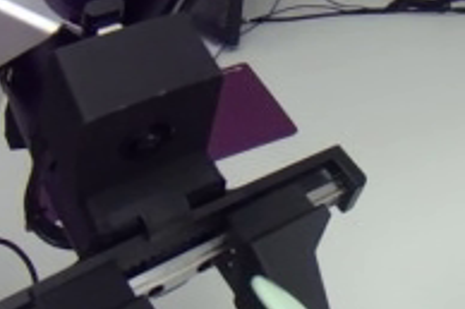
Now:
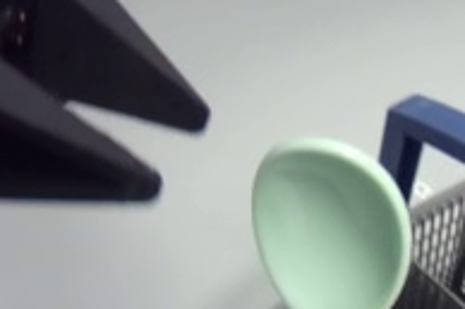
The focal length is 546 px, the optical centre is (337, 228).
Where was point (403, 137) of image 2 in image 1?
out of view
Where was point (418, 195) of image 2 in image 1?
out of view
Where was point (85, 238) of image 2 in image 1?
hidden
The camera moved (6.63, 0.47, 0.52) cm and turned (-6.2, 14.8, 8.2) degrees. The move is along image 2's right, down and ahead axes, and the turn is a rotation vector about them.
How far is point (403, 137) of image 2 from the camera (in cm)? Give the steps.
In image 1: out of view, so can't triangulate
Estimated depth ~ 21.0 cm
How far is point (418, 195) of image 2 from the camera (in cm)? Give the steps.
In image 1: out of view, so can't triangulate
Estimated depth ~ 46.0 cm
